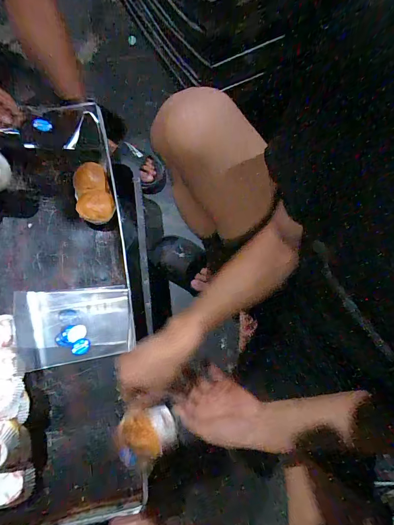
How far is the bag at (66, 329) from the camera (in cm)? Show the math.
Edge pixels: (15, 330), (133, 330)
Actual size ≈ 24.0 cm
Size in the image = 133 − 15 = 118 px
Focal length ≈ 310 px
Depth = focal length × actual size ÷ size in the image = 310 × 24.0 ÷ 118 = 63.1 cm
